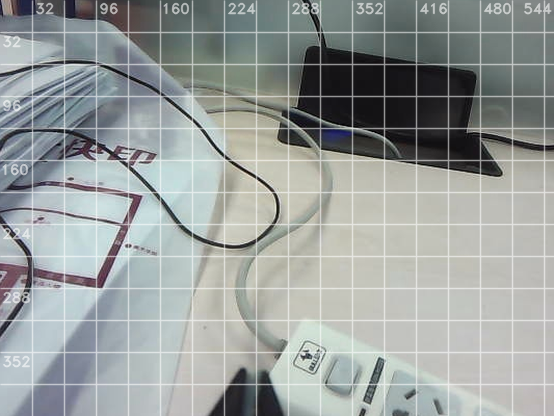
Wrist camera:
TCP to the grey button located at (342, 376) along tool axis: 9.5 cm.
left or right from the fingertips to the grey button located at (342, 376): Right.
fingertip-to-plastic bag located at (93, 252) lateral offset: Left 12.1 cm.
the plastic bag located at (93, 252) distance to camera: 29.7 cm.
